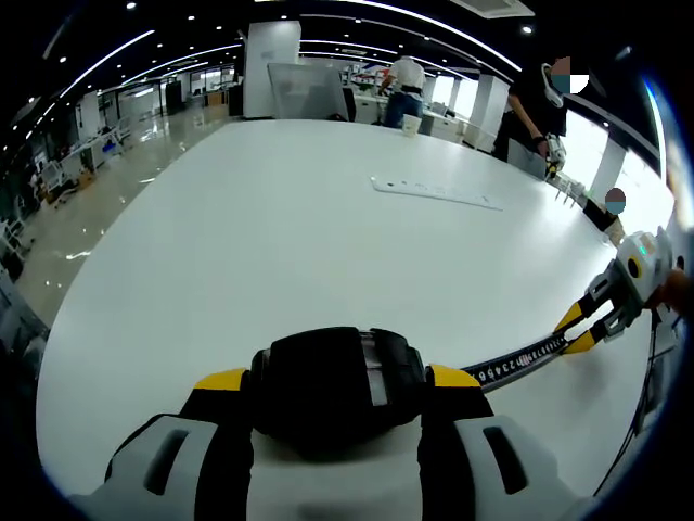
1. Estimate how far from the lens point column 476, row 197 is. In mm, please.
426 millimetres
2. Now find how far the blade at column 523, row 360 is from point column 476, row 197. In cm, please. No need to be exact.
38 centimetres
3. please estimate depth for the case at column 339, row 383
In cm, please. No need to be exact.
7 centimetres
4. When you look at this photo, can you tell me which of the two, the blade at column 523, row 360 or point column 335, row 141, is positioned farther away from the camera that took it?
point column 335, row 141
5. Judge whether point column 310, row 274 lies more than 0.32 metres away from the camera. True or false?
false
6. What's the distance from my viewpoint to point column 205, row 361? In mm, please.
145 millimetres
